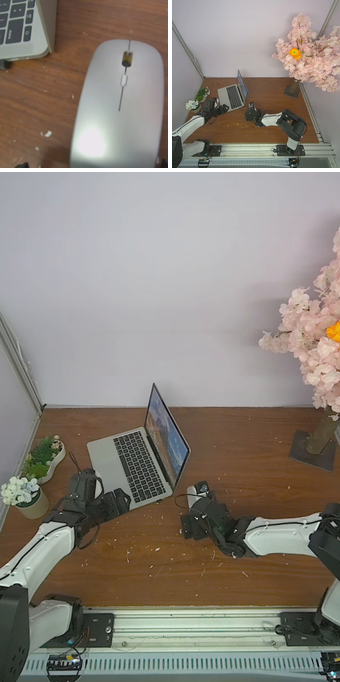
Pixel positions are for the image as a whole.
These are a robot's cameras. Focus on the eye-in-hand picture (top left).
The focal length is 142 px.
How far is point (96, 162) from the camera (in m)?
0.09
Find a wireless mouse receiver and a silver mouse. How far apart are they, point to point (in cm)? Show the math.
Wireless mouse receiver: at (0, 64), depth ~ 13.5 cm
Silver mouse: at (118, 120), depth ~ 9.1 cm
Gap in the image plane ~ 11.1 cm
Depth gap = 13.5 - 9.1 = 4.4 cm
Distance = sqrt(gap in the image plane**2 + depth gap**2) = sqrt(11.1**2 + 4.4**2) = 11.9 cm
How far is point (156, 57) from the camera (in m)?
0.11
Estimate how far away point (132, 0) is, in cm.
14.8
